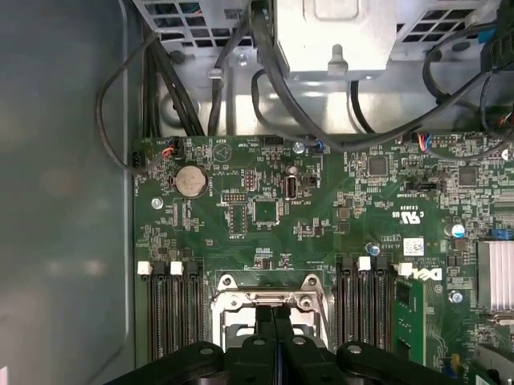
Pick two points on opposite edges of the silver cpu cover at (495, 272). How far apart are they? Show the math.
Physical size ≈ 4.4 cm
Opposite edges: (495, 241), (495, 311)
Size in the image = 311 - 241 = 70 px
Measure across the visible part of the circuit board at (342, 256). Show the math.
Physical size ≈ 22.4 cm
Opposite edges: (135, 253), (476, 258)
Size in the image = sqrt((476 - 135)^2 + (258 - 253)^2) = 341 px
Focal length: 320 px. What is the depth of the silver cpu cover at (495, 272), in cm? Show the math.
Depth = focal length * physical size / size in the image = 320 * 4.4 / 70 = 20.1 cm
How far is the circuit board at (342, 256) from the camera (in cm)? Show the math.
Depth = focal length * physical size / size in the image = 320 * 22.4 / 341 = 21.0 cm
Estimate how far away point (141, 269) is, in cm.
19.4
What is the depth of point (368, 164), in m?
0.208
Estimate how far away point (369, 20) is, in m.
0.128
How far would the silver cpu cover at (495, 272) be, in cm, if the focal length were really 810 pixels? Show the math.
Depth = focal length * physical size / size in the image = 810 * 4.4 / 70 = 50.9 cm
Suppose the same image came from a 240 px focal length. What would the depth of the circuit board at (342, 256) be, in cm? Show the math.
Depth = focal length * physical size / size in the image = 240 * 22.4 / 341 = 15.8 cm
